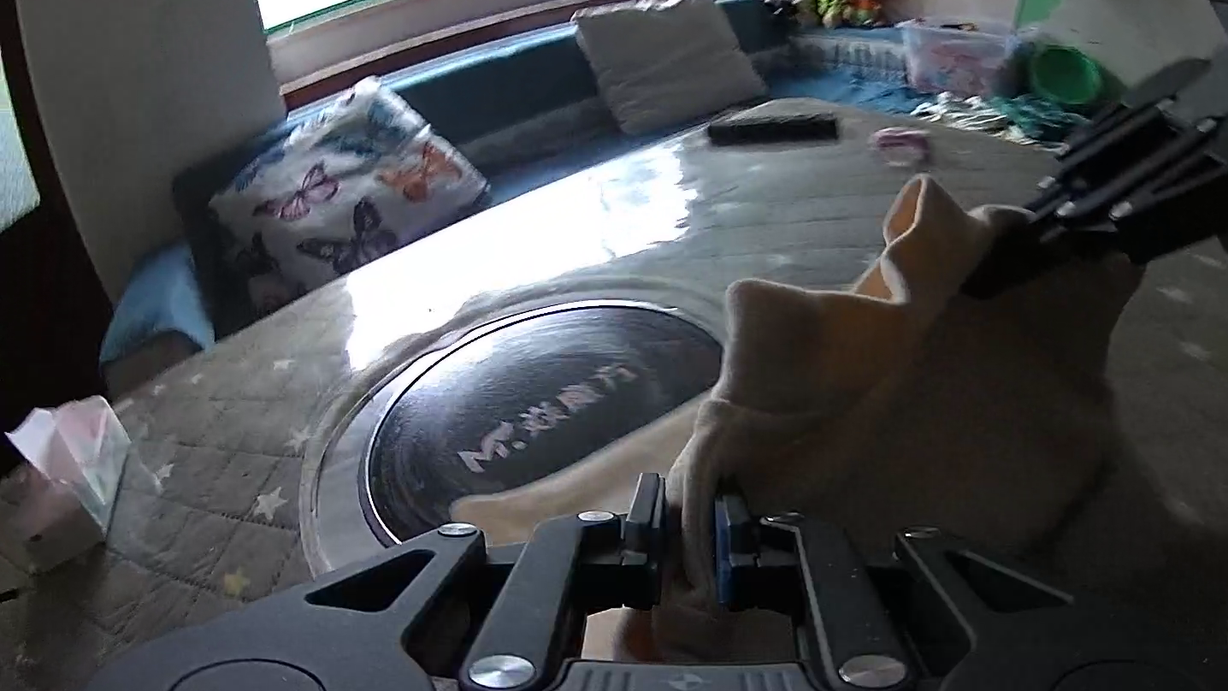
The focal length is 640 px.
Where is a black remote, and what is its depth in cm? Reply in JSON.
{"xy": [814, 126], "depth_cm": 70.6}
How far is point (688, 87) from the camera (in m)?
2.011
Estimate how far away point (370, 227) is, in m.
1.342
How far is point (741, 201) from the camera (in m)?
0.565
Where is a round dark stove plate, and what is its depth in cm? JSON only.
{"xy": [534, 392], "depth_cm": 36.8}
